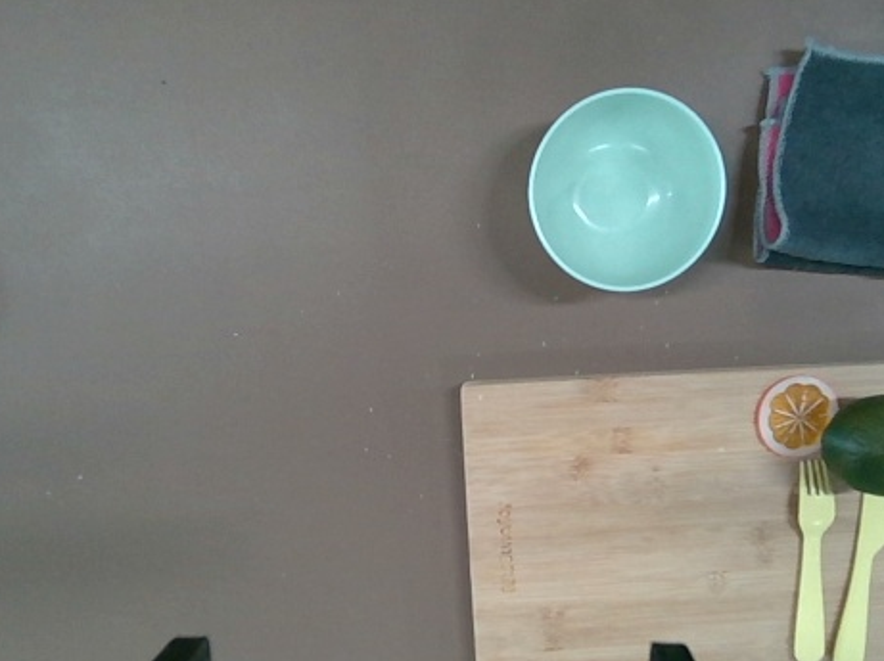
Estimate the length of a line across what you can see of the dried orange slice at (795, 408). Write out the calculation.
Actual span ≈ 5.7 cm
Opposite edges: (775, 453), (810, 378)
Span in the image = √((810 - 775)² + (453 - 378)²) = 83 px
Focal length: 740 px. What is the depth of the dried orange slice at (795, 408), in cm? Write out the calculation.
Distance = focal length × actual span / span in the image = 740 × 5.7 / 83 = 50.8 cm
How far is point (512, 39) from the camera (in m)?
0.48
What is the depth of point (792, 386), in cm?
50.8
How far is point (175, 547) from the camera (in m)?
0.55
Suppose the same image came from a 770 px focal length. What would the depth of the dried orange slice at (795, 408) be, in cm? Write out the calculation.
Distance = focal length × actual span / span in the image = 770 × 5.7 / 83 = 52.9 cm
